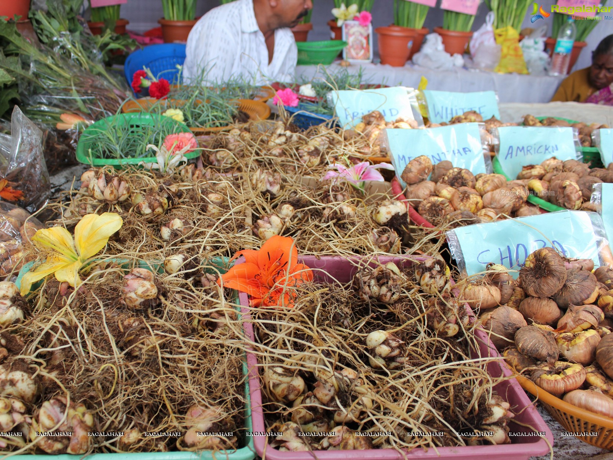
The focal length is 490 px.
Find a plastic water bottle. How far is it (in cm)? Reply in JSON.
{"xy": [563, 49], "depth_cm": 194.1}
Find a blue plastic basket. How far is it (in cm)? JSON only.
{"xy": [156, 61], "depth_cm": 166.9}
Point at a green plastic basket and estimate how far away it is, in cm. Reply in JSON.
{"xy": [132, 122], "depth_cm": 101.8}
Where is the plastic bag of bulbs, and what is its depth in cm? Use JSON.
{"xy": [0, 233], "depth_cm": 78.9}
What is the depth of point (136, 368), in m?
0.592
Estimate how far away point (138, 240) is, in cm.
73.2
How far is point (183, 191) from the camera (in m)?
0.814
